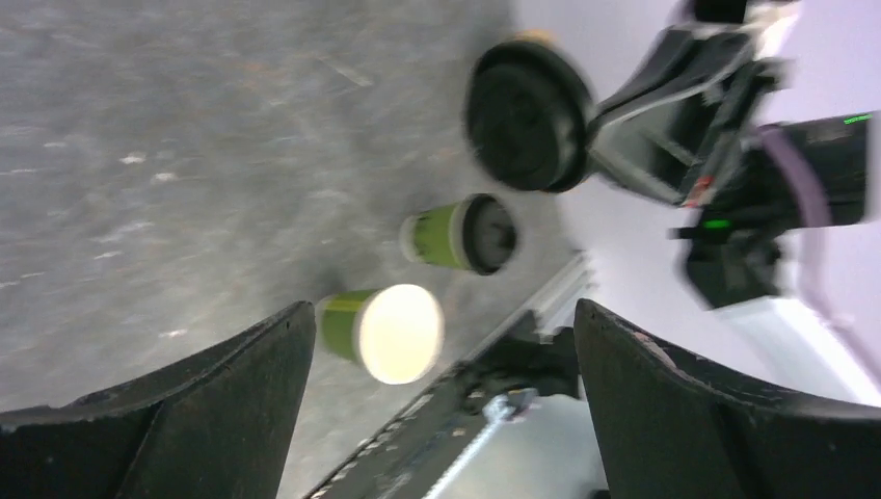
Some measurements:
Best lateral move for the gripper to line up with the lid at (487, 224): right.
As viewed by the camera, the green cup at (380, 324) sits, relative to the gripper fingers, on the left.
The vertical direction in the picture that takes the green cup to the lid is up.
